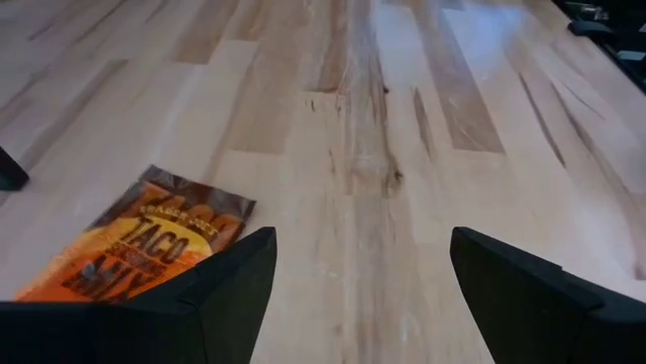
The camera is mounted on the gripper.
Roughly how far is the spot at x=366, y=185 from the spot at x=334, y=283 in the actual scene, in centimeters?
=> Estimated: 7.6 centimeters.
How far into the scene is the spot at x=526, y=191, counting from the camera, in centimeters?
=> I'd estimate 23.9 centimeters.
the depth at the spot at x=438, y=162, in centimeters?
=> 25.1 centimeters, roughly.
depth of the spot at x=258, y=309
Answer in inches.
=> 3.5 inches from the camera.
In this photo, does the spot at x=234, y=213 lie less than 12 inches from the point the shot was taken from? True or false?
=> True.
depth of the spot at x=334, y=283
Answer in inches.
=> About 7.1 inches from the camera.
